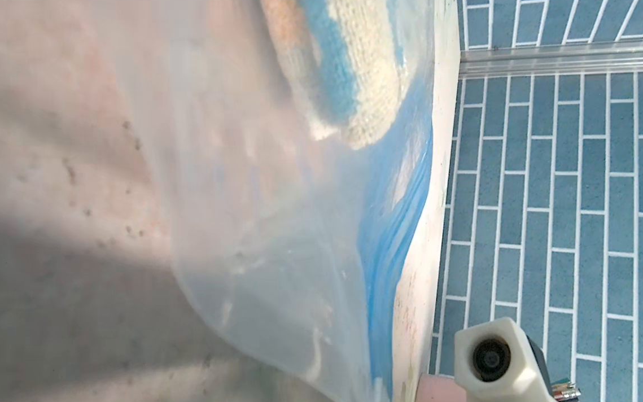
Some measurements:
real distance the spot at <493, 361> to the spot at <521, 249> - 50 centimeters
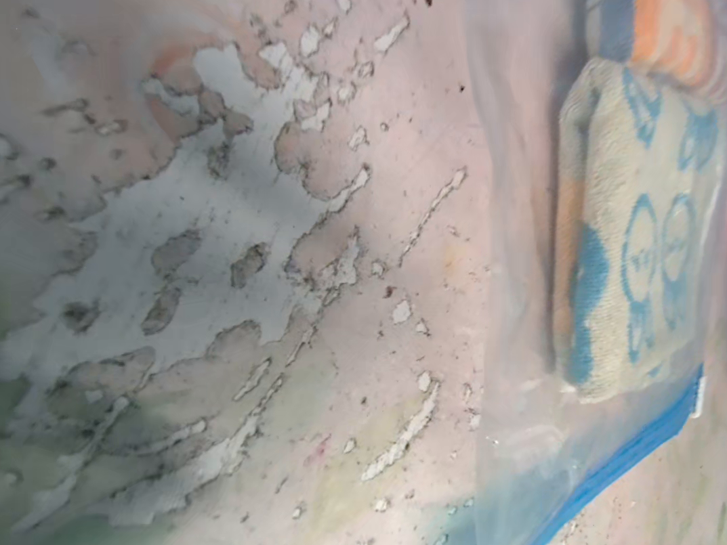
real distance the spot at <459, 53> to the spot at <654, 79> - 9 centimeters
